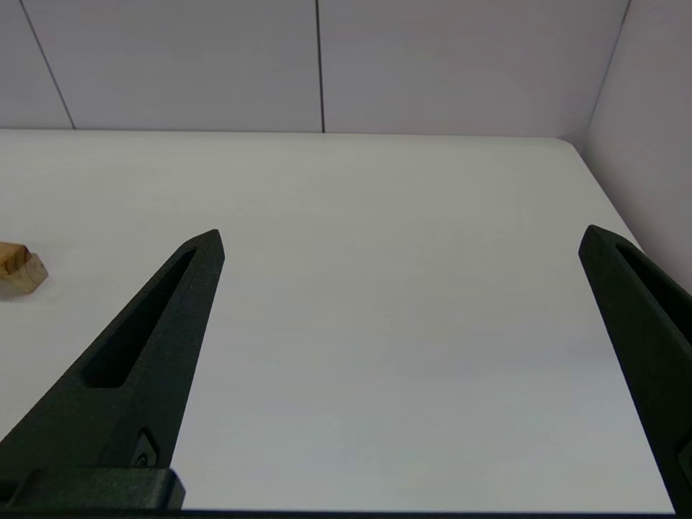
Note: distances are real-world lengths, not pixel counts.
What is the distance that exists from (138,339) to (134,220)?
1.579 feet

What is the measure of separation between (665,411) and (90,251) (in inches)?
20.32

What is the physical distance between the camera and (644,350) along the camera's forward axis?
0.300 ft

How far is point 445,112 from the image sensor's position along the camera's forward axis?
0.640 m

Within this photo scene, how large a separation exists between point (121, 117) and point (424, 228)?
46.6 centimetres

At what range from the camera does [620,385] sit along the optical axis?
34.7 centimetres

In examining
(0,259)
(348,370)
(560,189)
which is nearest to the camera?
(348,370)

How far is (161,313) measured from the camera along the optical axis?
96 mm

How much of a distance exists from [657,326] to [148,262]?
1.511ft

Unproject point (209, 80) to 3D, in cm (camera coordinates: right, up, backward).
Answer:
(-18.2, 23.9, -62.6)

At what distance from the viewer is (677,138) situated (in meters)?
0.457

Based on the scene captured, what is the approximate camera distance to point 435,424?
32.6cm

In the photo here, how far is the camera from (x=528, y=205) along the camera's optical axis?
54.3cm

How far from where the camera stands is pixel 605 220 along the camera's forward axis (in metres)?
0.518

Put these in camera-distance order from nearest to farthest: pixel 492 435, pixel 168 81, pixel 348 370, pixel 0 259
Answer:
pixel 492 435 < pixel 348 370 < pixel 0 259 < pixel 168 81

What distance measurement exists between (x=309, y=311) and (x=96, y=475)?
0.351 m

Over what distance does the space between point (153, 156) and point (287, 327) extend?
0.385 m

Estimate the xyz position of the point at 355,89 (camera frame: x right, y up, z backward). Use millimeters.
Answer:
(13, 228, -624)

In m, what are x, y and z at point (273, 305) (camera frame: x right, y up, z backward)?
(-0.065, -0.042, -0.418)

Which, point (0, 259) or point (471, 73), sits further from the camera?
point (471, 73)

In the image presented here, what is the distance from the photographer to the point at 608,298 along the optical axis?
0.349 feet

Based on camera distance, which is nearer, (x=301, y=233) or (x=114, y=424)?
(x=114, y=424)

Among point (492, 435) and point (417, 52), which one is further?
point (417, 52)
